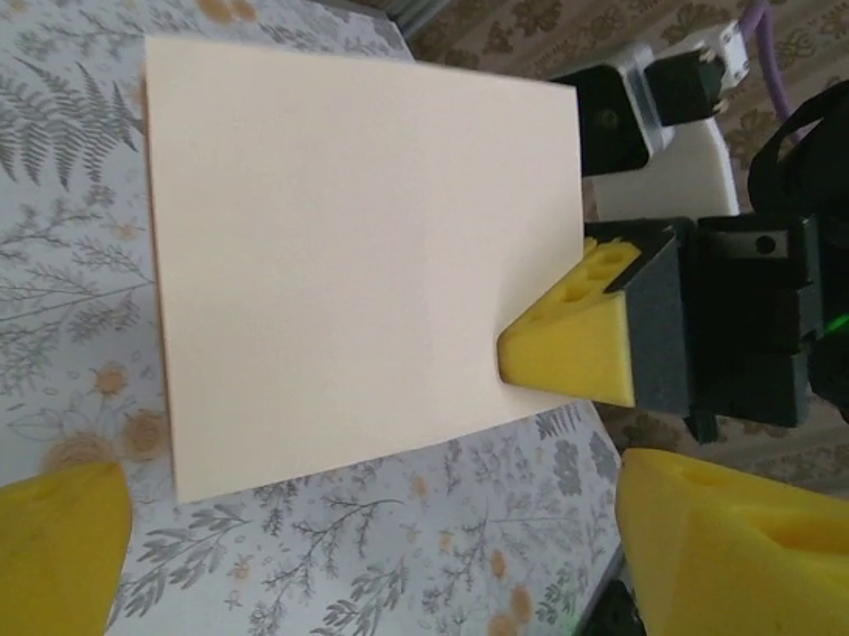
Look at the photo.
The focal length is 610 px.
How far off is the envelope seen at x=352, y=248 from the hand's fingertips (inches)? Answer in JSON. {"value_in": 2.6}
